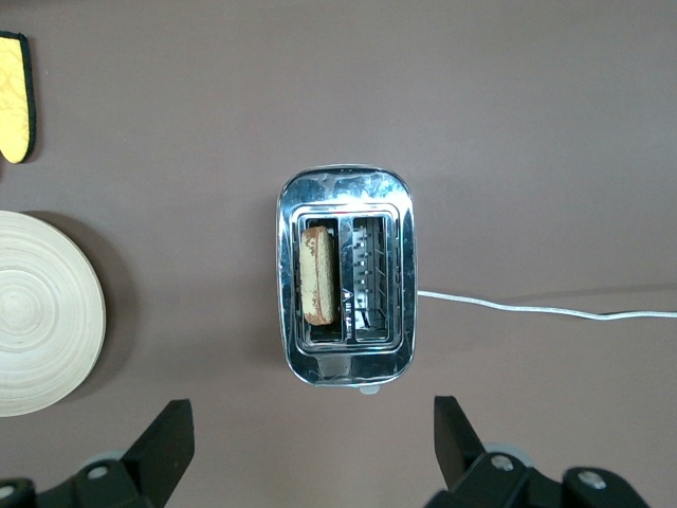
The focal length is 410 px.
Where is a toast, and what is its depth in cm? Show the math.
Position in the image: (318, 278)
Endpoints: (314, 226), (319, 325)
Span in pixels = sqrt((319 - 314)^2 + (325 - 226)^2) = 99 px
True span ≈ 10.9 cm
Depth = focal length * true span / span in pixels = 410 * 10.9 / 99 = 45.1 cm
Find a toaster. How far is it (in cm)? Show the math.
Position in the image: (345, 196)
Endpoints: (346, 165), (346, 386)
Span in pixels = 386 - 165 = 221 px
True span ≈ 24.8 cm
Depth = focal length * true span / span in pixels = 410 * 24.8 / 221 = 46.0 cm
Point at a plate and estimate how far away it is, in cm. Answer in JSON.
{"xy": [36, 318], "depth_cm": 59.7}
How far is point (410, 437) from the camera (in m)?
0.66
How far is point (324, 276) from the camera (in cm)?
45.2
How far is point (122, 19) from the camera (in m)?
0.59
